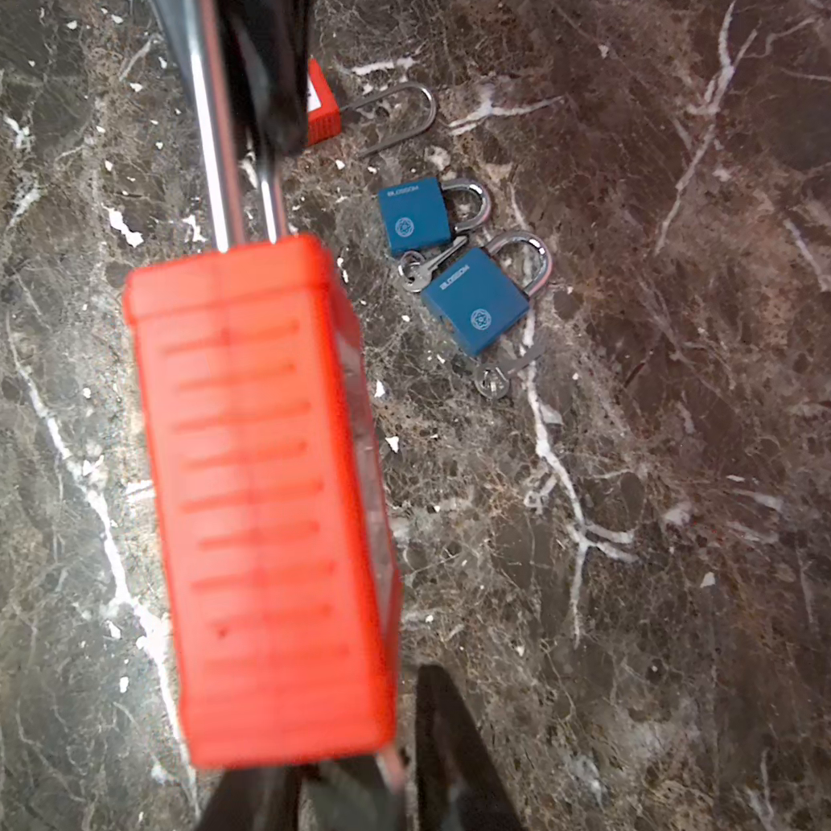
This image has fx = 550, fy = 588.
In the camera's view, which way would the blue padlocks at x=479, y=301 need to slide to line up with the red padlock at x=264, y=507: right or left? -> Left
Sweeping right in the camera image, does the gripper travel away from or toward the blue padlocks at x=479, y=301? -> Toward
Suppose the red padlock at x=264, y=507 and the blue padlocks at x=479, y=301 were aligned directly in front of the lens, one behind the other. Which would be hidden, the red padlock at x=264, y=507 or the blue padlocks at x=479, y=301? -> The blue padlocks
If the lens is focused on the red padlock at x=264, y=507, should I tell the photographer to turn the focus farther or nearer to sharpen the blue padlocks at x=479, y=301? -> Farther
